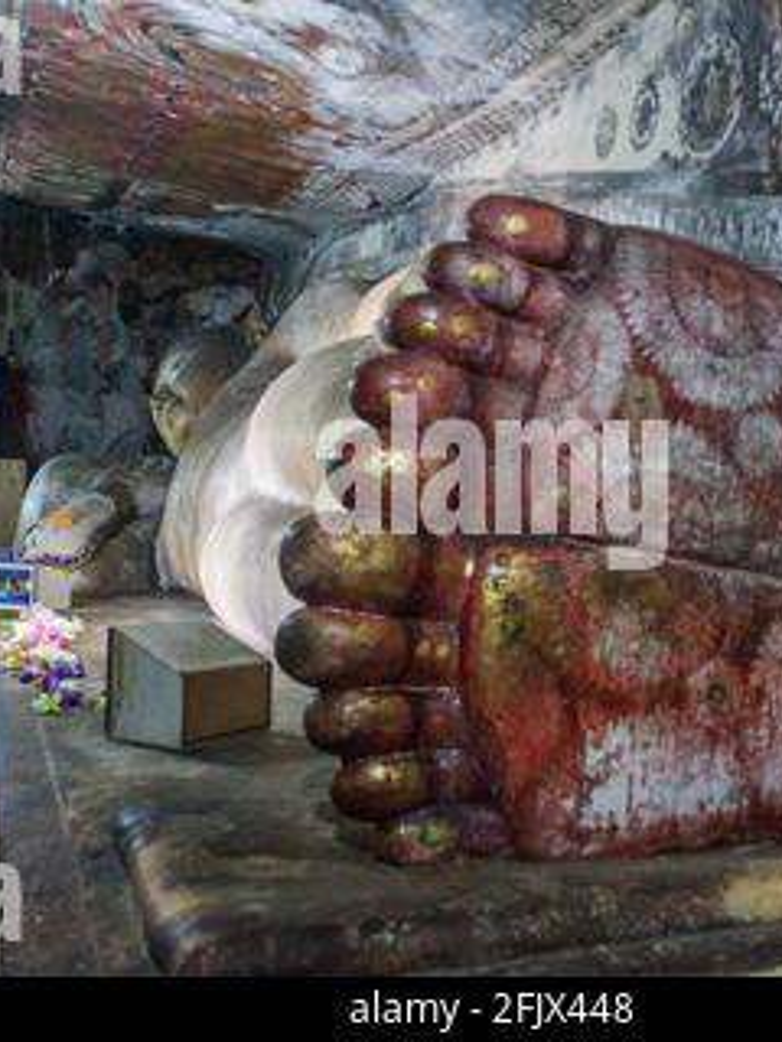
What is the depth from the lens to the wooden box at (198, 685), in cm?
192.0
